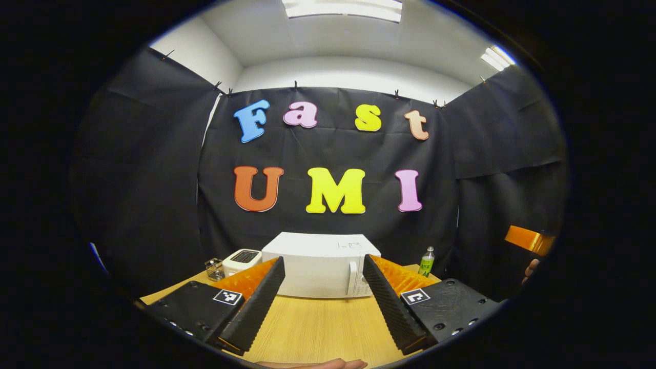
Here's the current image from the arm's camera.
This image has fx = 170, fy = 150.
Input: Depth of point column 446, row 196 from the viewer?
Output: around 97.4 centimetres
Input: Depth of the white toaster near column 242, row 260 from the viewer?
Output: around 52.6 centimetres
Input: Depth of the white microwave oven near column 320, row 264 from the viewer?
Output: around 50.0 centimetres
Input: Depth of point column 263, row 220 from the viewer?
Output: around 91.4 centimetres
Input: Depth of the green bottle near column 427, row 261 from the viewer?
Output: around 58.3 centimetres
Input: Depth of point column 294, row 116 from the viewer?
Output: around 102.6 centimetres
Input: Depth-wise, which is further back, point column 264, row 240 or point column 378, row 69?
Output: point column 378, row 69
